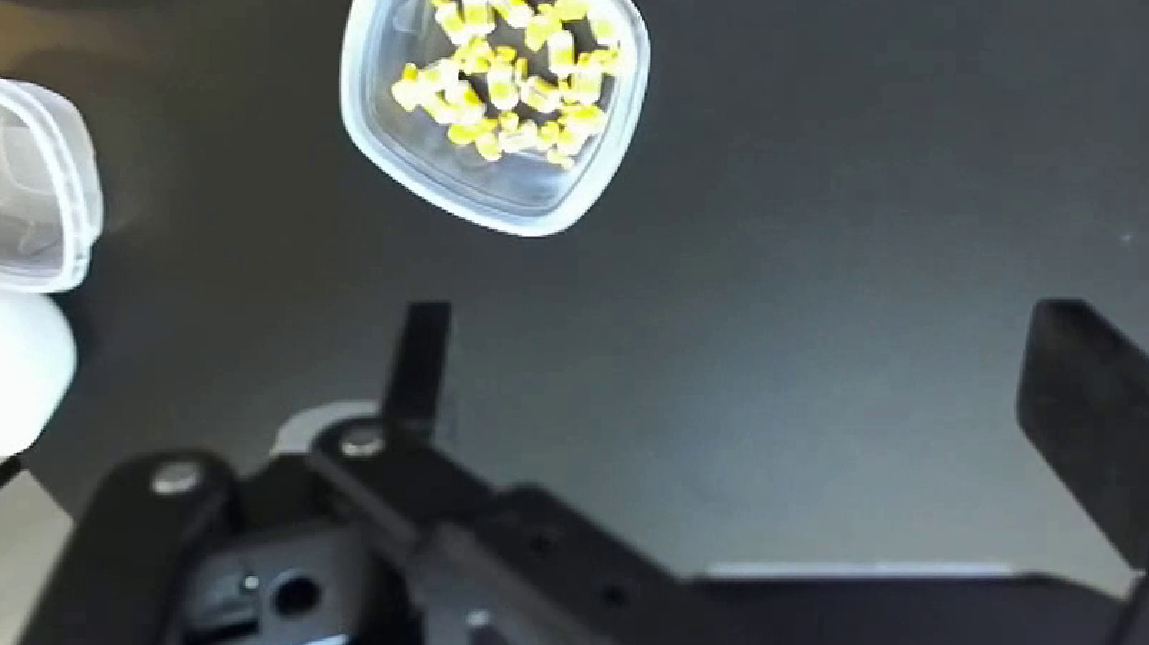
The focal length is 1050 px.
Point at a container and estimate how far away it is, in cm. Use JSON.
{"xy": [388, 117], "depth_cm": 68.4}
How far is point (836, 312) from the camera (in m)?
0.65
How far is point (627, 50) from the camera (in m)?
0.59
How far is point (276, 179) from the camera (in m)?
0.76
